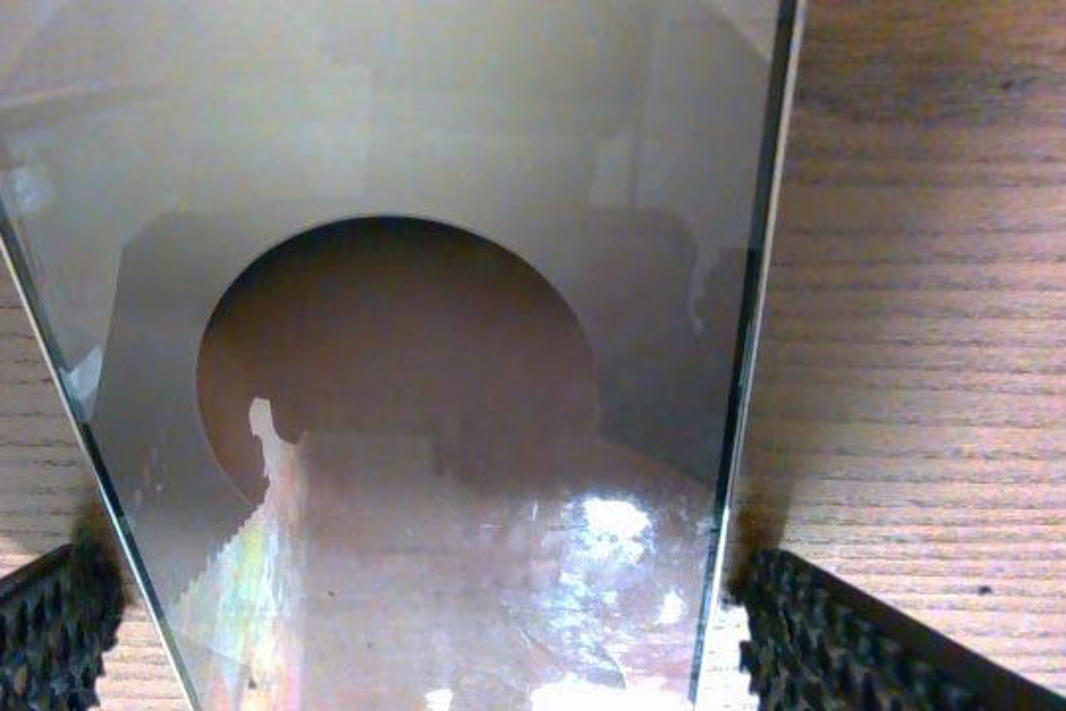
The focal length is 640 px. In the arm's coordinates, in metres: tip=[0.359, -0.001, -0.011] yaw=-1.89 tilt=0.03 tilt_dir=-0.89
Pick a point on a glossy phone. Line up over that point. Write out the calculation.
Glossy phone: pixel (421, 395)
Where the gripper would land: (435, 583)
Error right in the picture ≈ -0.002 m
Error up in the picture ≈ 0.034 m
Picture right, in the arm's axes = (cos(yaw), sin(yaw)) = (cos(-1.89), sin(-1.89)) = (-0.314, -0.949)
Picture up, in the arm's axes = (-sin(yaw), cos(yaw)) = (0.949, -0.314)
Move = error right × picture right + error up × picture up = -0.002 × (-0.314, -0.949) + 0.034 × (0.949, -0.314) = (0.033, -0.009) m
Target = tip + move = (0.359, -0.001) + (0.033, -0.009) = (0.392, -0.010) m
Distance to move = √(0.033² + (-0.009)²) = 0.034 m
Lined up before the move (within 0.02 m)? 0.034 ≥ 0.02, so no
